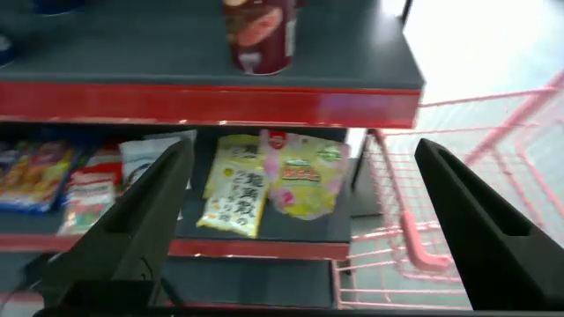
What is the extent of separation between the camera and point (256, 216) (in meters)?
0.64

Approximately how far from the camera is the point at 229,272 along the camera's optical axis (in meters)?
0.96

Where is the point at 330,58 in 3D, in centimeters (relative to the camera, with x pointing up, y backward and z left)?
(10.7, -30.2, -5.3)

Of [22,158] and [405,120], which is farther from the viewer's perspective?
[22,158]

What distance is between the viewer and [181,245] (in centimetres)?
64.3

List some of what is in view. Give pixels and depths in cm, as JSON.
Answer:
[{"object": "pink cart", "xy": [411, 236], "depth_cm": 41.0}]

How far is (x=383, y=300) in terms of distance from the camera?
3.184 feet

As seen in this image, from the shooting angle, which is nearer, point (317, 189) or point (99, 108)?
point (99, 108)

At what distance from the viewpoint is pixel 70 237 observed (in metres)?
0.64

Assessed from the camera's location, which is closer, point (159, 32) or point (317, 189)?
point (159, 32)

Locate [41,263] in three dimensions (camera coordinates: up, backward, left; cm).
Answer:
(-33.9, -97.1, 78.7)

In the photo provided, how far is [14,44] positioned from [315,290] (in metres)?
0.91

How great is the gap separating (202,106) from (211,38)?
0.324 feet

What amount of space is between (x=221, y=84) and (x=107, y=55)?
0.474 feet

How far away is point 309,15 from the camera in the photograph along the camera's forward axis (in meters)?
0.36

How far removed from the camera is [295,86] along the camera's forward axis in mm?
282

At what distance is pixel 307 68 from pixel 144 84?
0.535 feet

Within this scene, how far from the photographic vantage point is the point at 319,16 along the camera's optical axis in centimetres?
36.2
